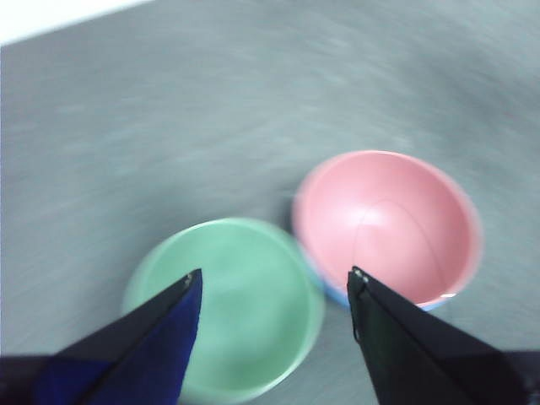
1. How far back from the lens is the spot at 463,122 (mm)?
roughly 523 mm
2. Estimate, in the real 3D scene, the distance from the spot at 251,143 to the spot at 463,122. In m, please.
roughly 0.290 m
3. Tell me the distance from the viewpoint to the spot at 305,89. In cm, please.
roughly 56.4 cm
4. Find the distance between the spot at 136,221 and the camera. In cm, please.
roughly 43.8 cm
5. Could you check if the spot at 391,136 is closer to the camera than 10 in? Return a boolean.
false
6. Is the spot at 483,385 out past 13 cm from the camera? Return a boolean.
false
